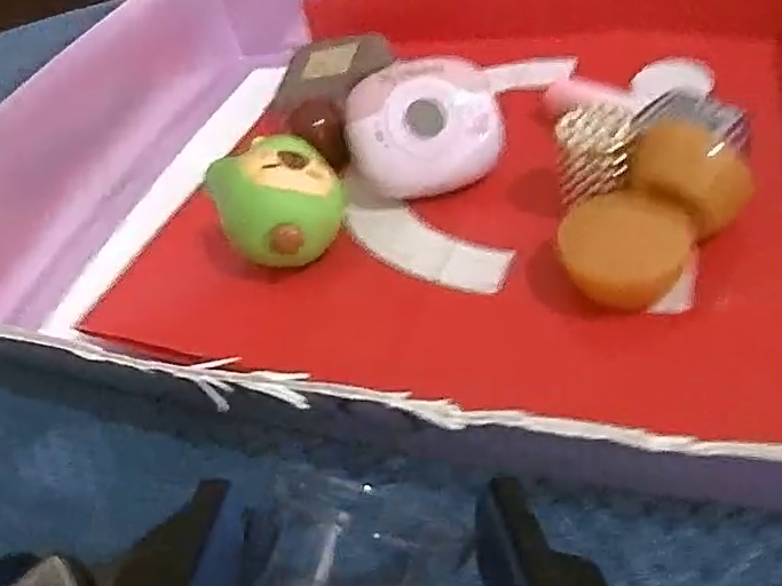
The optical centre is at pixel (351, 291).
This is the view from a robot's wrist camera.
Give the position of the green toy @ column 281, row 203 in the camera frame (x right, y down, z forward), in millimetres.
[-22, -34, 206]

